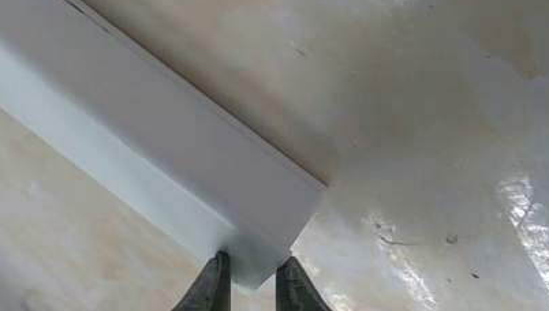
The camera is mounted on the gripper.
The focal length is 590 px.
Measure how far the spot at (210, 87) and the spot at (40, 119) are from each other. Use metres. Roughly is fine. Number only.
0.04
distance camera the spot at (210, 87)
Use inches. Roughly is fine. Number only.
6
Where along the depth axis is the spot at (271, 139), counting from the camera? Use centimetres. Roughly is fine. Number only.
15
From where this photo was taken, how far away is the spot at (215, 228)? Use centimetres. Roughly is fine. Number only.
13
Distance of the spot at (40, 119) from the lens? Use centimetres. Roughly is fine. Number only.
14
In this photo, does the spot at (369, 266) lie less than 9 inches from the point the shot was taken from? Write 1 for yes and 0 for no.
1
